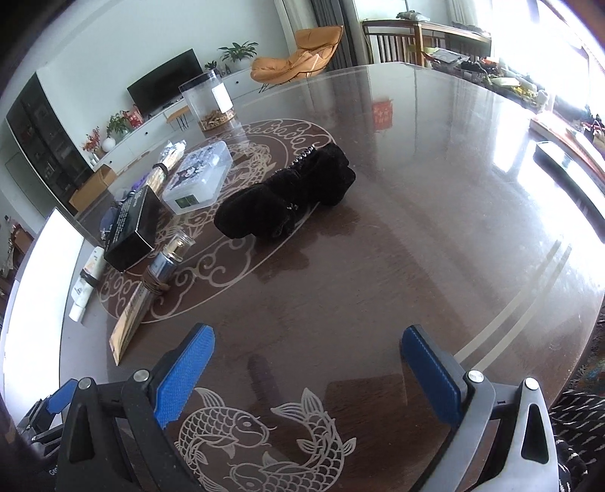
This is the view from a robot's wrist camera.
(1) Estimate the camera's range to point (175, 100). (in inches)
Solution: Roughly 76.1 in.
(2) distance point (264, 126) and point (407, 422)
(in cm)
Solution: Around 38.1 cm.
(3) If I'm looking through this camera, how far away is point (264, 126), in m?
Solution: 0.311 m, roughly.
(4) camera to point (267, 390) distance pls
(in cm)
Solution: It's about 11.3 cm away.
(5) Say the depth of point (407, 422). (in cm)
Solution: The camera is 8.7 cm from point (407, 422).
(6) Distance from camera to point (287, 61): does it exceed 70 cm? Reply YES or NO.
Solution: YES
